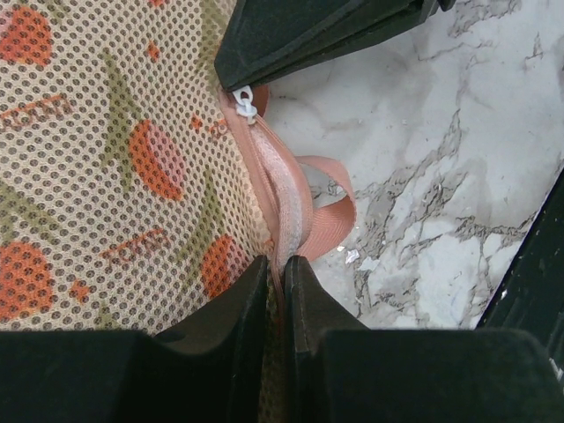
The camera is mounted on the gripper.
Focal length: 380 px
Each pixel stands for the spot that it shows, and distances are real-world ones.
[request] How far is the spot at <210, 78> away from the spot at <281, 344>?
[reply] 11.0 centimeters
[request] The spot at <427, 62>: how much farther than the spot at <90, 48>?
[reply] 9.7 centimeters
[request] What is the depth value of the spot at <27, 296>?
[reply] 11.4 centimeters
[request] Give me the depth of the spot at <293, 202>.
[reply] 15.3 centimeters
